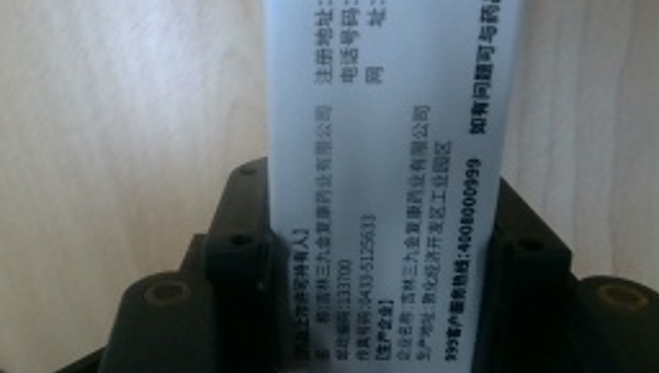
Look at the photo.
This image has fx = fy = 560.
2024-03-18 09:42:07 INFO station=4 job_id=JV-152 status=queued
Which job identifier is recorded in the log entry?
JV-152
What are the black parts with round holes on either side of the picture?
They are the jaws of a gripper.
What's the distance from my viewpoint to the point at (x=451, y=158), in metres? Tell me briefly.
About 0.073 m.
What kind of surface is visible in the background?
A light wood-grain surface
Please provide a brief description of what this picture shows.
A pale, flat-sided item printed with Chinese text is positioned between the black jaws of a gripper, with a light wood-grain surface behind it.
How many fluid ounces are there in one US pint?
16 US fluid ounces
